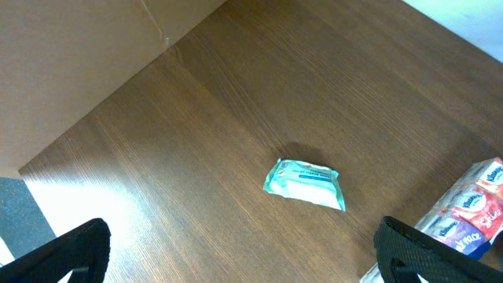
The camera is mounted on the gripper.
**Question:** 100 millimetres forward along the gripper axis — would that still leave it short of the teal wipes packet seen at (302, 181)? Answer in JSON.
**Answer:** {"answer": true}

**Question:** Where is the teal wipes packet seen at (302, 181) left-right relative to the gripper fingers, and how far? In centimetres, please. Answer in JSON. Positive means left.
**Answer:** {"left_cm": -8}

